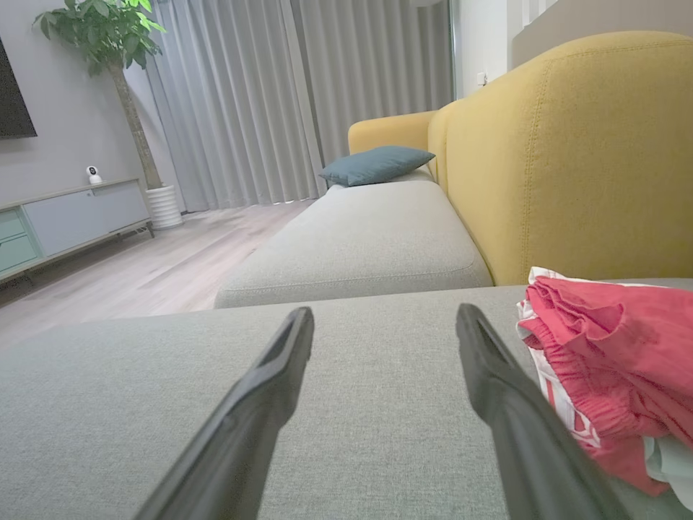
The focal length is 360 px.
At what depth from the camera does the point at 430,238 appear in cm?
75.6

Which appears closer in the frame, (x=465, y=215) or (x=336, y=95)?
(x=465, y=215)

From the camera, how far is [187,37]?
12.054ft

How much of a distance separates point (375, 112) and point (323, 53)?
0.71 meters

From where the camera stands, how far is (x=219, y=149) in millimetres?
3994

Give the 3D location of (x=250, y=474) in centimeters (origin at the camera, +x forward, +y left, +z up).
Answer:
(6.6, 1.8, -4.0)

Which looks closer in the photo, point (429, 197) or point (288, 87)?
point (429, 197)

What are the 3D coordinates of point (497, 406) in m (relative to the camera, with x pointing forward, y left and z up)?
(0.073, -0.033, -0.032)

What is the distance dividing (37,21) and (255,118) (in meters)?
1.72

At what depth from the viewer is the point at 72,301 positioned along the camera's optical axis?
190.0 cm

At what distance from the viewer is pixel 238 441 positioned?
0.07 metres

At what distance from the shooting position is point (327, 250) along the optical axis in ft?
2.49

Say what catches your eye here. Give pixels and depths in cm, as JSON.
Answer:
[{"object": "TV cabinet", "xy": [12, 231], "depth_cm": 207.3}, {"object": "garment", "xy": [676, 376], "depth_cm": 14.7}, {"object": "potted plant", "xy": [113, 43], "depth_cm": 300.3}]

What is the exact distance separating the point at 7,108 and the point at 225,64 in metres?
1.89

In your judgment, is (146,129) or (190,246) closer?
(190,246)

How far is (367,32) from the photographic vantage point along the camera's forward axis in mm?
3433

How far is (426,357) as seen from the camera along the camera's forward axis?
31.3 centimetres

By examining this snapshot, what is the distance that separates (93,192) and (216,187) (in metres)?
1.57
